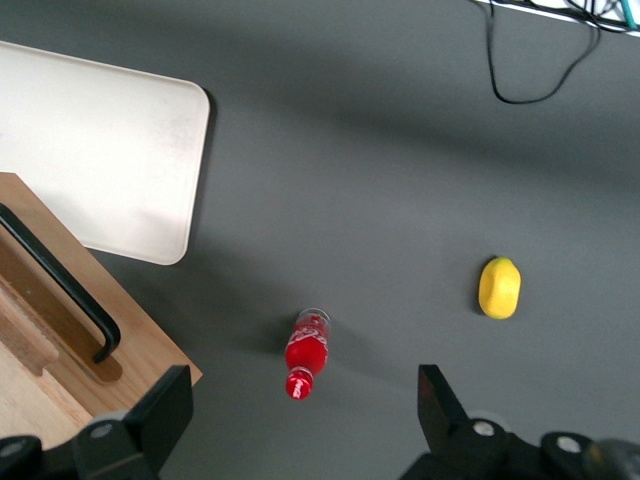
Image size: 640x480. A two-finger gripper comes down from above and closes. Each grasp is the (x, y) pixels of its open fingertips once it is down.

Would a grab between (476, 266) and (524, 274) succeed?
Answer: Yes

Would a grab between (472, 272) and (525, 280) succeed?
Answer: Yes

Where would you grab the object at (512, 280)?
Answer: [[471, 285], [521, 288]]

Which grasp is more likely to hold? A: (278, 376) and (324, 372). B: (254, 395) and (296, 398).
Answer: A

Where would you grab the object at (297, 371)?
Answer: [[279, 369], [322, 379]]

